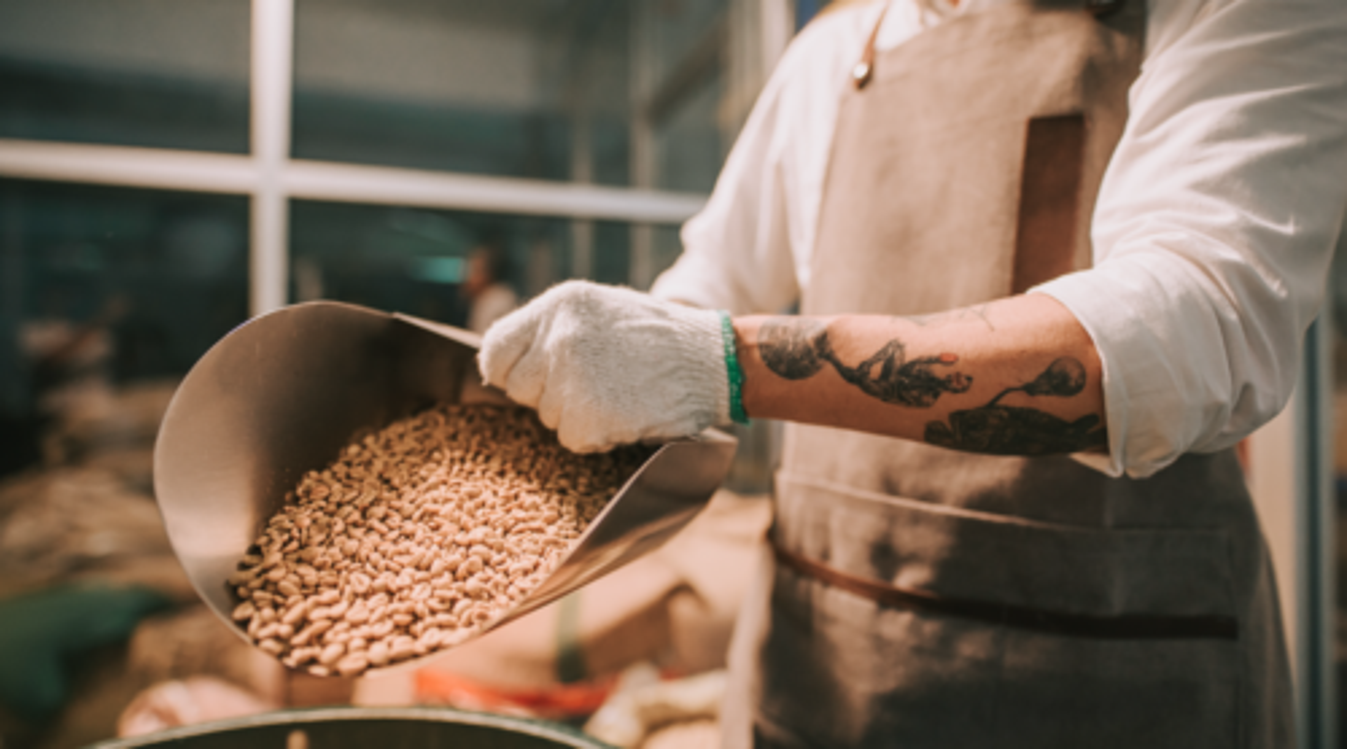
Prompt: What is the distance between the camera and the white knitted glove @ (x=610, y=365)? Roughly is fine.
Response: 45 centimeters

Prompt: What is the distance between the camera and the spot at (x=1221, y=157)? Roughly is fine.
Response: 42 centimeters

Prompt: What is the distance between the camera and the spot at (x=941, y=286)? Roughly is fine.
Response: 56 centimeters

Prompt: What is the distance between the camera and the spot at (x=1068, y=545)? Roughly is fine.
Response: 51 centimeters

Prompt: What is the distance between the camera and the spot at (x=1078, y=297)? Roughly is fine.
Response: 42 centimeters

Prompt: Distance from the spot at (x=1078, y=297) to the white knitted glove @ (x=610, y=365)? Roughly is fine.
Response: 25 centimeters

